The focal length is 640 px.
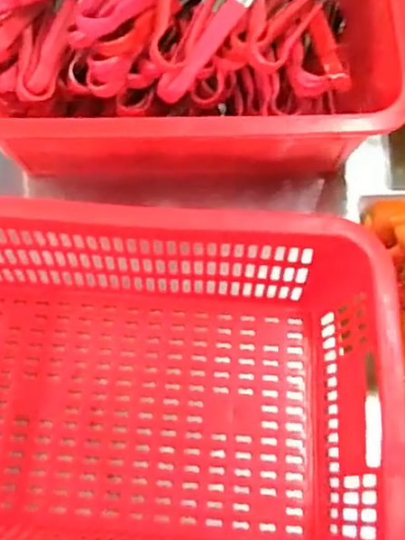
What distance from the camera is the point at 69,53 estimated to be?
646mm

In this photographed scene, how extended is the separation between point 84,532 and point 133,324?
203 millimetres

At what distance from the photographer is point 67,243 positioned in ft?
2.049

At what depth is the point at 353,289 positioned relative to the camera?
23.22 inches

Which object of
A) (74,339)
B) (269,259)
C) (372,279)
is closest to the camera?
(372,279)

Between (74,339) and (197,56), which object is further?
(74,339)

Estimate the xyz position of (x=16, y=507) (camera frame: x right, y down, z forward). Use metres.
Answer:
(-0.179, 0.225, 0.638)

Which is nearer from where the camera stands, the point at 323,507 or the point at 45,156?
the point at 323,507

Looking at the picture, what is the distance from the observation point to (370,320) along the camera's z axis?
1.837 feet

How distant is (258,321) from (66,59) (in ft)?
1.131

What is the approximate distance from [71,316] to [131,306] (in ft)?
0.213

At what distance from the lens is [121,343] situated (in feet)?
2.269

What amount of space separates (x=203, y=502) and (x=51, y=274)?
274mm

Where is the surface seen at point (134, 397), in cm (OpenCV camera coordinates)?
(-7.0, 12.8, 67.5)

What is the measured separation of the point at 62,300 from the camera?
70.3cm

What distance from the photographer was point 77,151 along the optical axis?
684 mm

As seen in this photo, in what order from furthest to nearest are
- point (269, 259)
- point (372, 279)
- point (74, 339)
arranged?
point (74, 339) → point (269, 259) → point (372, 279)

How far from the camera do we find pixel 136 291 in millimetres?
701

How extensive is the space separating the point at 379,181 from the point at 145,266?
32.4 centimetres

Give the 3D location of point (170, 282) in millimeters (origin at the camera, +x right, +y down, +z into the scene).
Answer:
(-35, 11, 686)

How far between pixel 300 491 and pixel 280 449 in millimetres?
42

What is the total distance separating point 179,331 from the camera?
2.281ft
